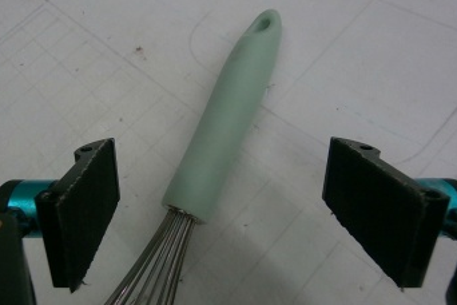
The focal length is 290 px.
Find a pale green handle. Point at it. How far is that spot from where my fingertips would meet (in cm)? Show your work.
Where the fingertips would meet: pixel (214, 161), depth ≈ 11.2 cm
Pale green handle: pixel (198, 181), depth ≈ 12.2 cm
Ahead = object depth - fingertip depth = 12.2 - 11.2 = 1.0 cm
Right of the fingertips ≈ -0.6 cm
Down from the fingertips ≈ 0.9 cm
Distance = √(ahead² + right² + down²) = √(1.0² + (-0.6)² + 0.9²) = 1.5 cm
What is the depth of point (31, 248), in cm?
14.8
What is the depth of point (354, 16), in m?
0.171
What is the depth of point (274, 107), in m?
0.156
